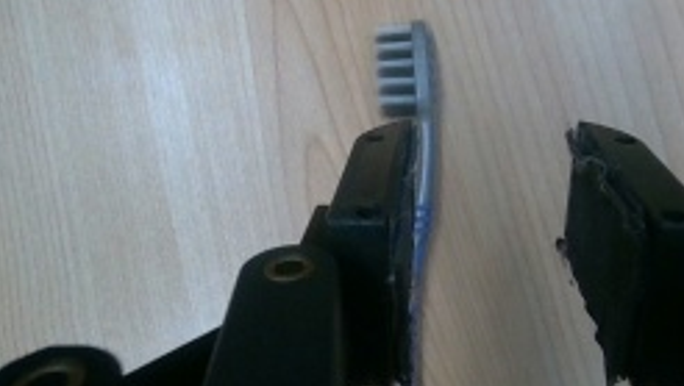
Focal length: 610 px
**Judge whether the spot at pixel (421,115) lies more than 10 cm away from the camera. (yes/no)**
Yes

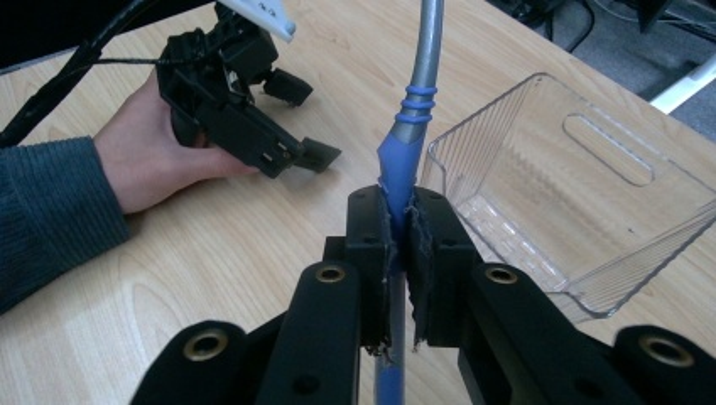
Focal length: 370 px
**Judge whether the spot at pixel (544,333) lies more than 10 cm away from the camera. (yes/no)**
No

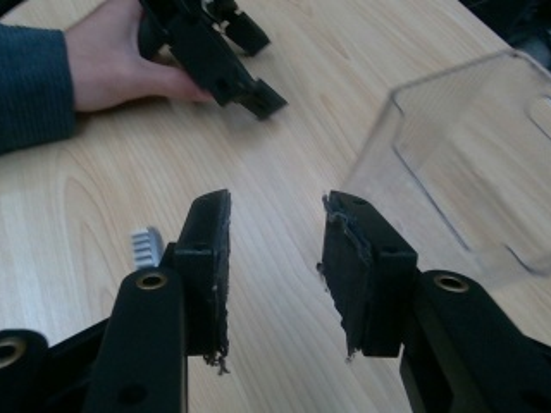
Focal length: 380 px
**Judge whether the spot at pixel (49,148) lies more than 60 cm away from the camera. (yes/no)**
No

